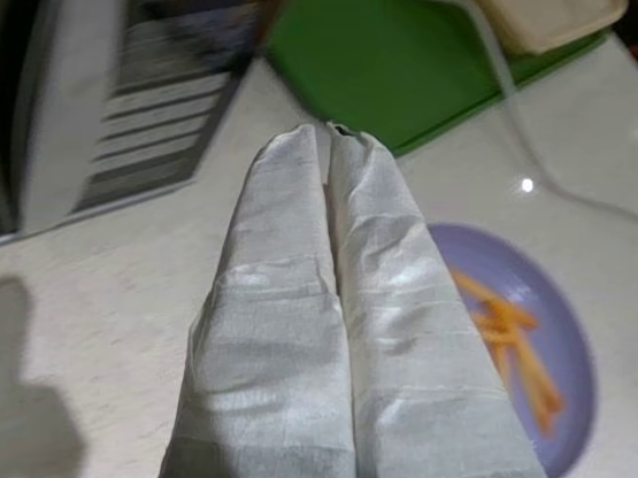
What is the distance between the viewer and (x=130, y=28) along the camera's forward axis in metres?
0.293

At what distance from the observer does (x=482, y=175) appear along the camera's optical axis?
2.095 ft

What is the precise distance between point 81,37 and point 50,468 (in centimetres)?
24.9

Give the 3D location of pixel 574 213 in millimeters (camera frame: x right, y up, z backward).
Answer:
(216, 23, -657)

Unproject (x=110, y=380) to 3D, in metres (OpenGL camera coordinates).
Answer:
(-0.126, -0.085, -0.443)

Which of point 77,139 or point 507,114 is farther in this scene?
point 507,114

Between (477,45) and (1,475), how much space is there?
546 millimetres

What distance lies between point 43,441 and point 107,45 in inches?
9.33

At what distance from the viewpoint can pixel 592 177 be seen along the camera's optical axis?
684mm

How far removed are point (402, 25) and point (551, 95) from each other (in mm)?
156

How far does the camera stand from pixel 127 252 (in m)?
0.483

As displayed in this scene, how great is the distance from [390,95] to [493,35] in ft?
0.460

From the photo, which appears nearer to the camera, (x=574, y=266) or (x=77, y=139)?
(x=77, y=139)

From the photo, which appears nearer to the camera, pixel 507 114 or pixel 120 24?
pixel 120 24

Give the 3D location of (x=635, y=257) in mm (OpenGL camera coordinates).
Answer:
(267, -15, -660)

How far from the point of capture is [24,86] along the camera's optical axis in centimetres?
30.0

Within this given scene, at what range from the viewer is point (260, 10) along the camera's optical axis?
0.337 m

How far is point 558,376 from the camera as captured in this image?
0.567 metres

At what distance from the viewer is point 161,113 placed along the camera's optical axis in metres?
0.374

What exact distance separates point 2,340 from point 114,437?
8.7cm

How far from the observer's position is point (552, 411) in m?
0.555
